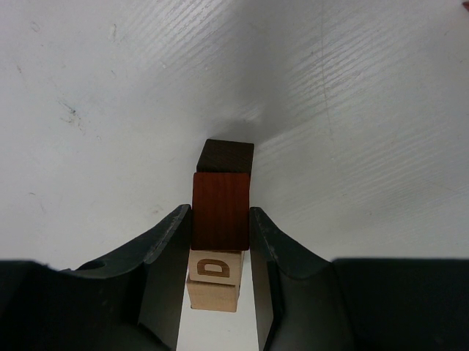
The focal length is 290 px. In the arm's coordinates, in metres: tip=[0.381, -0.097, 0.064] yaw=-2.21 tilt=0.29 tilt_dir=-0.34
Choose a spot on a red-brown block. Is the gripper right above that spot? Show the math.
Red-brown block: pixel (220, 194)
Spot straight below the gripper: (221, 212)
Offset right in the picture: about 0.000 m
Offset up in the picture: about 0.011 m
Picture right, in the arm's axes = (cos(yaw), sin(yaw)) = (cos(-2.21), sin(-2.21)) = (-0.597, -0.803)
Picture up, in the arm's axes = (-sin(yaw), cos(yaw)) = (0.803, -0.597)
Move = offset right * picture right + offset up * picture up = 0.000 * (-0.597, -0.803) + 0.011 * (0.803, -0.597) = (0.009, -0.007) m
Goal = tip + move = (0.381, -0.097) + (0.009, -0.007) = (0.390, -0.104) m
Distance to move = sqrt(0.009^2 + (-0.007)^2) = 0.011 m
Lined up (within 0.02 m)? 0.011 < 0.02, so yes
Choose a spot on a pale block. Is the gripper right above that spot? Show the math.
Pale block: pixel (209, 296)
Spot straight below the gripper: (221, 212)
Offset right in the picture: about -0.007 m
Offset up in the picture: about -0.055 m
Picture right, in the arm's axes = (cos(yaw), sin(yaw)) = (cos(-2.21), sin(-2.21)) = (-0.597, -0.803)
Picture up, in the arm's axes = (-sin(yaw), cos(yaw)) = (0.803, -0.597)
Move = offset right * picture right + offset up * picture up = -0.007 * (-0.597, -0.803) + (-0.055) * (0.803, -0.597) = (-0.040, 0.038) m
Goal = tip + move = (0.381, -0.097) + (-0.040, 0.038) = (0.341, -0.059) m
Distance to move = sqrt((-0.040)^2 + 0.038^2) = 0.055 m
Lined up (within 0.02 m)? 0.055 >= 0.02, so no
